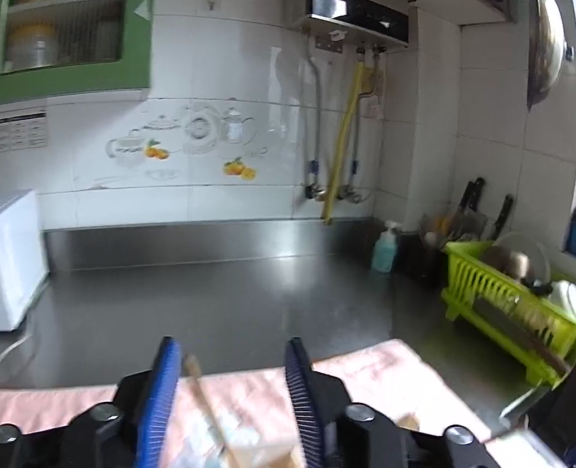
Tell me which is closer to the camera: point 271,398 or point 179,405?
point 179,405

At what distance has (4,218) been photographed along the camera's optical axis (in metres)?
0.50

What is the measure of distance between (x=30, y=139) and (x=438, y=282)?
1.26 meters

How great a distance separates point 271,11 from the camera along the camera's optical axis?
86.7cm

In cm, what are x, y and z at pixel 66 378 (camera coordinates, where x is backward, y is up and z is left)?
(-44.5, -23.8, 36.0)

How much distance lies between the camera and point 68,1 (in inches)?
17.51

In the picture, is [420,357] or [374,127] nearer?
[420,357]

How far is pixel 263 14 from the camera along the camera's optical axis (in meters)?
0.86

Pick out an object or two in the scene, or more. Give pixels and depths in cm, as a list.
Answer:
- soap bottle (385, 248): 105.5 cm

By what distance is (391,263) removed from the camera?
106.8cm

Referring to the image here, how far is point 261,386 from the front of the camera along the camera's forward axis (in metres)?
0.51

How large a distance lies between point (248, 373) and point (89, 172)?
67.8 centimetres

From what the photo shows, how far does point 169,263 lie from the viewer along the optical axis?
0.96 m

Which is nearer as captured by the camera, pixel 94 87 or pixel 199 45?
pixel 94 87

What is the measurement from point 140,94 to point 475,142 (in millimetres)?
1027

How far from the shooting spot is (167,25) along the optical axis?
0.77m

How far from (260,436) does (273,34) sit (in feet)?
3.25

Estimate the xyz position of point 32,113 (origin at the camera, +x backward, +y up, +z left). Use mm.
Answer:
(-687, 343, 660)
